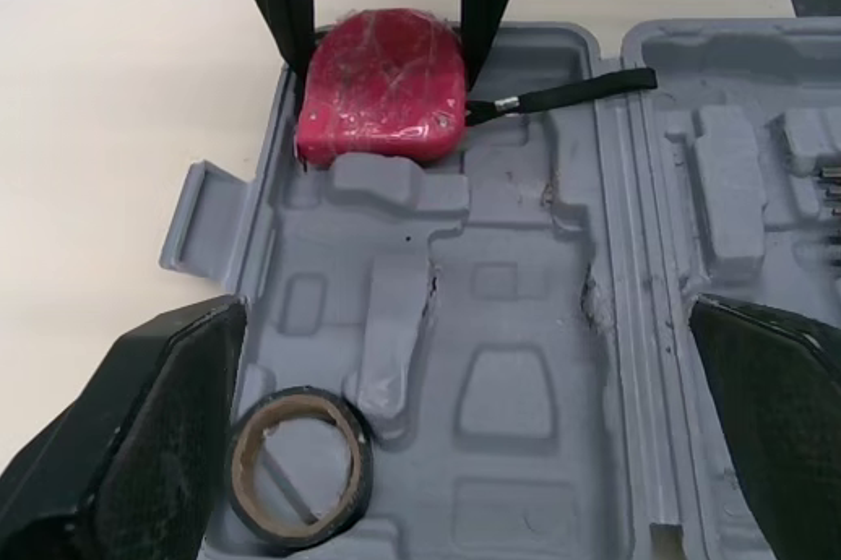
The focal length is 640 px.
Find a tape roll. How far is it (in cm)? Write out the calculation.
Location: (299, 411)
Opposite edges: (298, 387), (298, 549)
Span in the image = 549 − 387 = 162 px
Physical span ≈ 4.2 cm
Depth = focal length × physical span / span in the image = 640 × 4.2 / 162 = 16.6 cm
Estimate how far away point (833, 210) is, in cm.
19.4
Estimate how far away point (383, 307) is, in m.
0.193
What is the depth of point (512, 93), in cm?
24.8
